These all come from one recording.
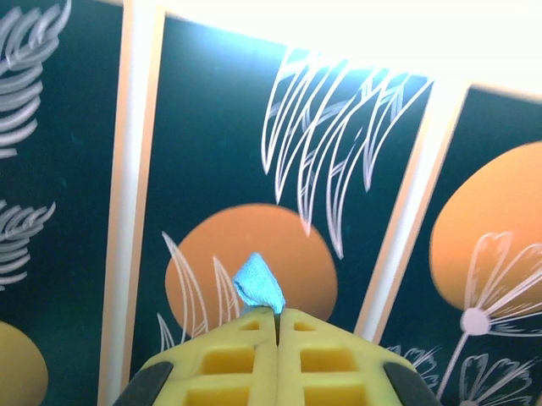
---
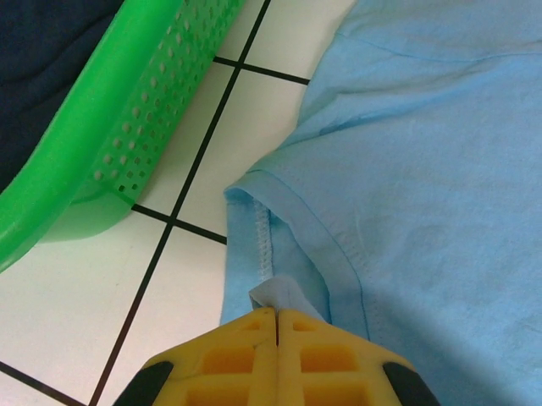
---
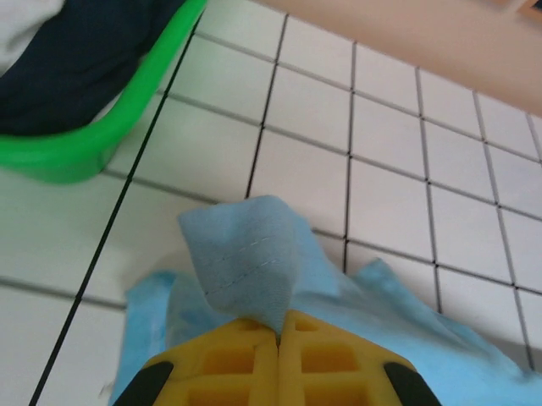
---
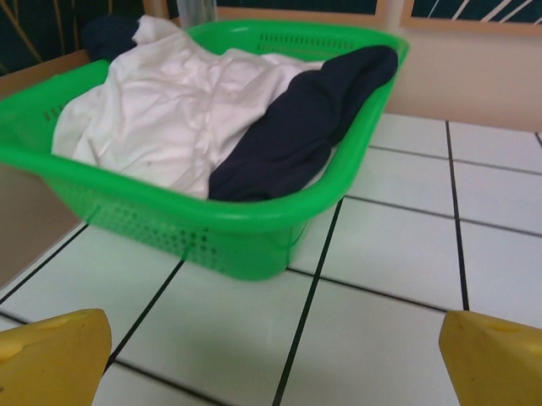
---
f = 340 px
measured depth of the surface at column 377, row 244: 265 millimeters
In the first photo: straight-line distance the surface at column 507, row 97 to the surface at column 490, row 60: 51 millimeters
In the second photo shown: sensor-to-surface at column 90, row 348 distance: 168 millimeters
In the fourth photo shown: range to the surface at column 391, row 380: 184 millimeters
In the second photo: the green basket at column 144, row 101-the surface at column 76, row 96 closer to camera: the surface at column 76, row 96
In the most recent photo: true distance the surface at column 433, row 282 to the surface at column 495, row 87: 302 millimeters
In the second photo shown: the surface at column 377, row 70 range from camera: 187 millimeters
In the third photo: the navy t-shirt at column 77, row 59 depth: 212 millimeters
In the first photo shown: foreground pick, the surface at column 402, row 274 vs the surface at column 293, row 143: the surface at column 293, row 143
